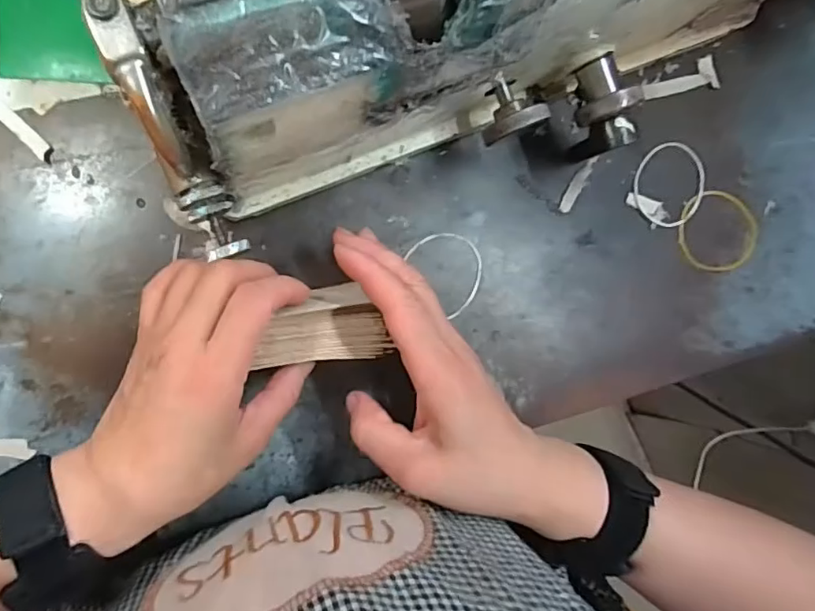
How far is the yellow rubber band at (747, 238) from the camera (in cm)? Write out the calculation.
Edge pixels: (717, 189), (717, 272)
Physical size: about 5.4 cm
Size in the image = 272 - 189 = 83 px
Focal length: about 550 px
Distance from the camera = focal length * physical size / size in the image = 550 * 5.4 / 83 = 35.8 cm
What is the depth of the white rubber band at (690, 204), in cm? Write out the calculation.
Edge pixels: (666, 141), (666, 228)
Physical size: about 5.6 cm
Size in the image = 228 - 141 = 87 px
Distance from the camera = focal length * physical size / size in the image = 550 * 5.6 / 87 = 35.4 cm
